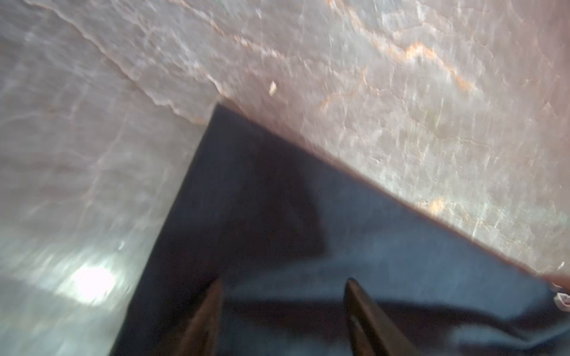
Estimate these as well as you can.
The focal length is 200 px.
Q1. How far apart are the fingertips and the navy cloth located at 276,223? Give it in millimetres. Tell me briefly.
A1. Something like 32 mm.

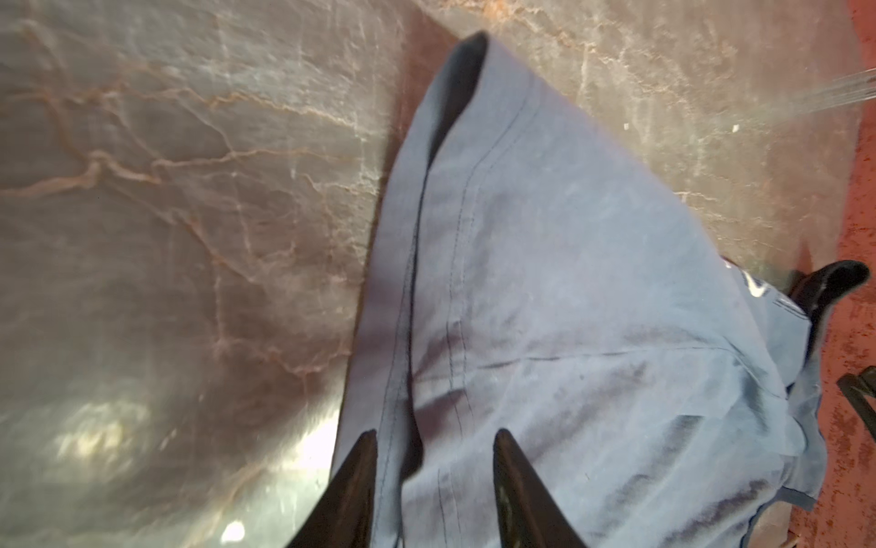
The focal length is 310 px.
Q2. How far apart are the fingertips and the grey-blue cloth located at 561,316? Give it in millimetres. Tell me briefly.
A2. Something like 87 mm.

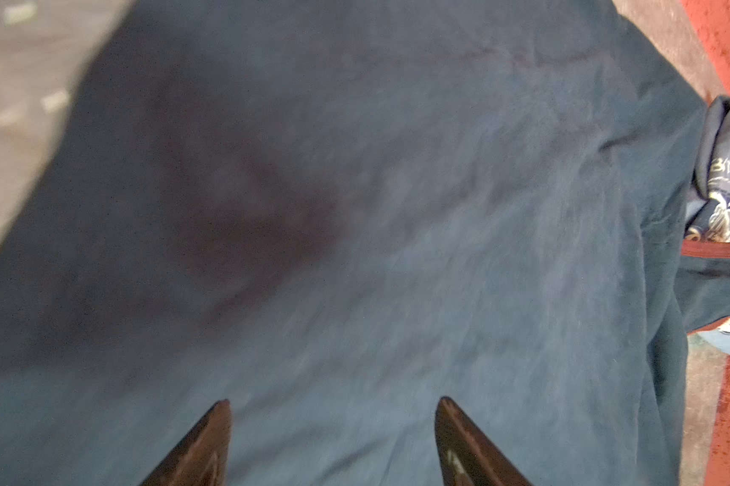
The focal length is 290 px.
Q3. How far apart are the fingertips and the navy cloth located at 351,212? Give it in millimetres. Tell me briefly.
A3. Something like 101 mm.

